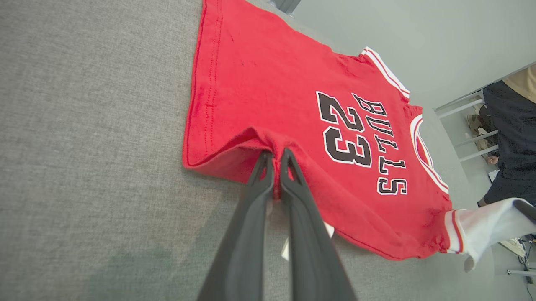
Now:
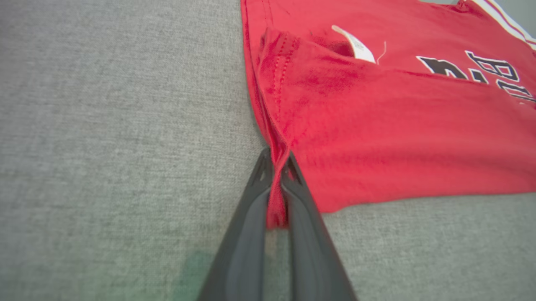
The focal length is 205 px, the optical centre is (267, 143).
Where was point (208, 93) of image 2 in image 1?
[164, 102]
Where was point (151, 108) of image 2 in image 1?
[122, 107]
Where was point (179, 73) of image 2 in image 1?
[144, 84]
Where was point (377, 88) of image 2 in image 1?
[281, 115]
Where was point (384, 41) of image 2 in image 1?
[297, 77]
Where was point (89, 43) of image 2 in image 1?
[73, 47]
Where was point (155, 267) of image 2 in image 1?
[118, 208]
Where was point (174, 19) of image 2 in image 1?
[143, 38]
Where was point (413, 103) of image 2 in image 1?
[303, 127]
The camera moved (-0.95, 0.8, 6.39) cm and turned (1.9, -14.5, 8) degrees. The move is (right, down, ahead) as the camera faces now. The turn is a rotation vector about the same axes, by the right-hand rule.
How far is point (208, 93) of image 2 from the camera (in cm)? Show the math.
In image 1: (164, 102)
Lens distortion: small
Corrected for the turn = (164, 102) rotated by (-1.9, 14.5, -8) degrees = (219, 122)
Disparity in y = 122 - 93 = 29 px
Pixels from centre = 122 - 143 = -21 px
Depth = (focal length * move down - pixels from centre * move ahead) / disparity = (205 * 0.8 - (-21) * 6.39) / 29 = (164 - (-134.19)) / 29 = 298.19 / 29 = 10.3 cm
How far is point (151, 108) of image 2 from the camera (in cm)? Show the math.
In image 1: (122, 107)
Lens distortion: small
Corrected for the turn = (122, 107) rotated by (-1.9, 14.5, -8) degrees = (187, 133)
Disparity in x = 187 - 151 = 36 px
Pixels from centre = 187 - 267 = -80 px
Depth = (focal length * move right - pixels from centre * move ahead) / disparity = (205 * (-0.95) - (-80) * 6.39) / 36 = (-194.75 - (-511.2)) / 36 = 316.45 / 36 = 8.8 cm
